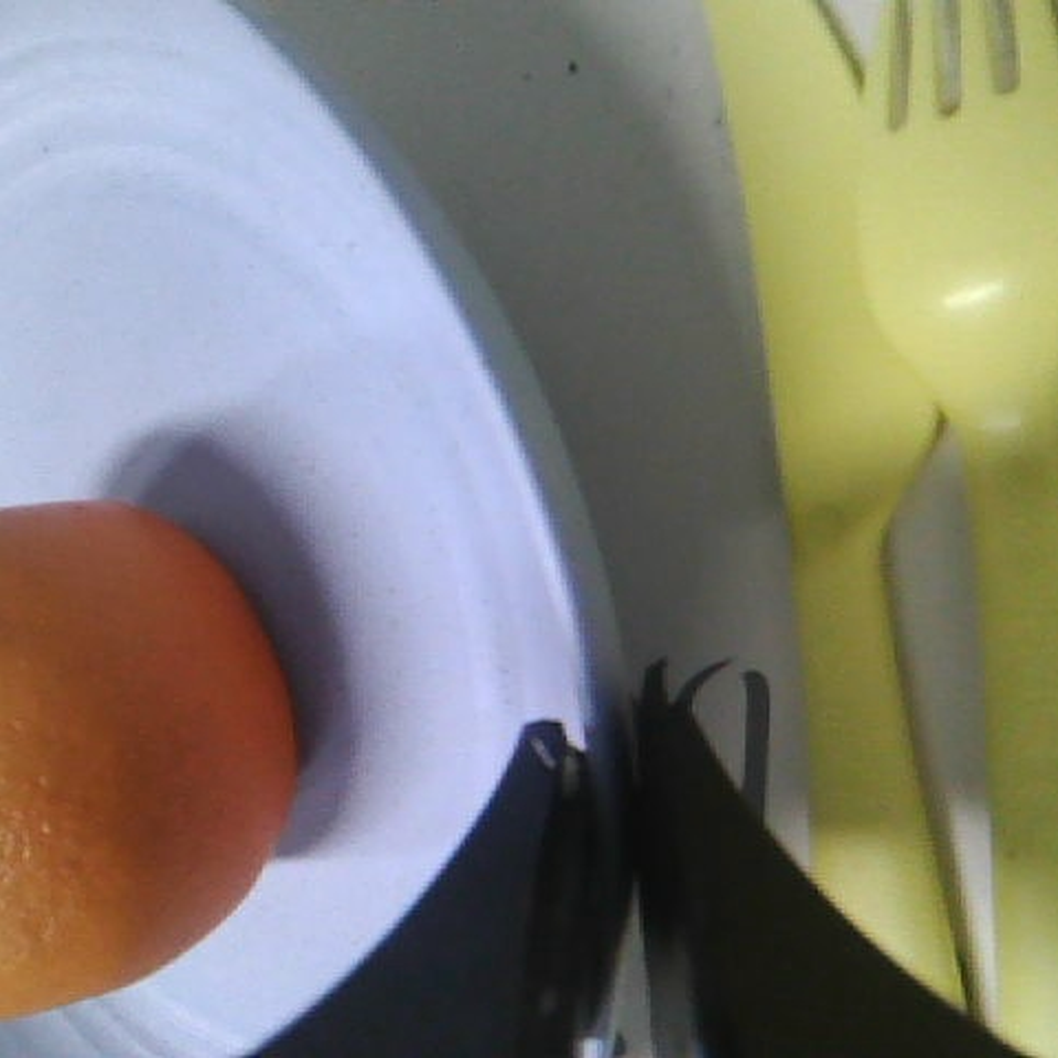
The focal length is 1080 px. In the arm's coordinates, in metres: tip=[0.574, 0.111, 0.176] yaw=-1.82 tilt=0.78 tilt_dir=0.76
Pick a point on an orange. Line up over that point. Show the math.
Orange: pixel (95, 728)
Where the gripper would land: (783, 748)
Gap right in the image ≈ -0.058 m
Gap up in the image ≈ 0.007 m
Image right, in the arm's axes = (cos(yaw), sin(yaw)) = (cos(-1.82), sin(-1.82)) = (-0.247, -0.969)
Image up, in the arm's axes = (-sin(yaw), cos(yaw)) = (0.969, -0.247)
Move = gap right × image right + gap up × image up = -0.058 × (-0.247, -0.969) + 0.007 × (0.969, -0.247) = (0.021, 0.054) m
New position = tip + move = (0.574, 0.111) + (0.021, 0.054) = (0.595, 0.165) m
Distance to move = √(0.021² + 0.054²) = 0.058 m
Lined up to begin with (within 0.02 m)? 0.058 ≥ 0.02, so no
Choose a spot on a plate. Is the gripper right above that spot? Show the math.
Plate: pixel (173, 298)
Where the gripper would land: (783, 748)
Gap right in the image ≈ -0.085 m
Gap up in the image ≈ 0.067 m
Image right, in the arm's axes = (cos(yaw), sin(yaw)) = (cos(-1.82), sin(-1.82)) = (-0.247, -0.969)
Image up, in the arm's axes = (-sin(yaw), cos(yaw)) = (0.969, -0.247)
Move = gap right × image right + gap up × image up = -0.085 × (-0.247, -0.969) + 0.067 × (0.969, -0.247) = (0.086, 0.066) m
New position = tip + move = (0.574, 0.111) + (0.086, 0.066) = (0.660, 0.177) m
Distance to move = √(0.086² + 0.066²) = 0.108 m
Lined up (within 0.02 m)? 0.108 ≥ 0.02, so no
